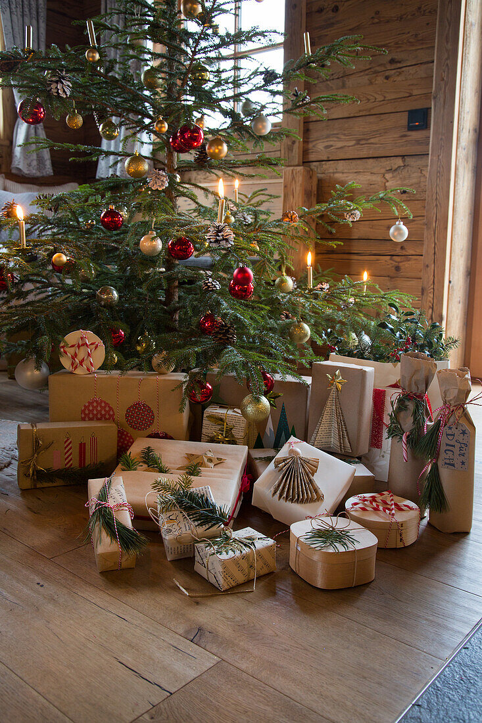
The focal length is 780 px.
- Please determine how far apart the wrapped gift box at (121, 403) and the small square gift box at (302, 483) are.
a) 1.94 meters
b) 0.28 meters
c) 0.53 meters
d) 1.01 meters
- c)
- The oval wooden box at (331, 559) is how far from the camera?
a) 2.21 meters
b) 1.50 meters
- b)
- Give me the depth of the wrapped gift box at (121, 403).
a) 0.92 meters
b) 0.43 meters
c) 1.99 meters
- c)
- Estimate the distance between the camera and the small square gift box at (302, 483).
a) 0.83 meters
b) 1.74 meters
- b)
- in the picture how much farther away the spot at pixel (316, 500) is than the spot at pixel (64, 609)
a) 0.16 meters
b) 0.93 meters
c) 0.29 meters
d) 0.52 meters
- c)
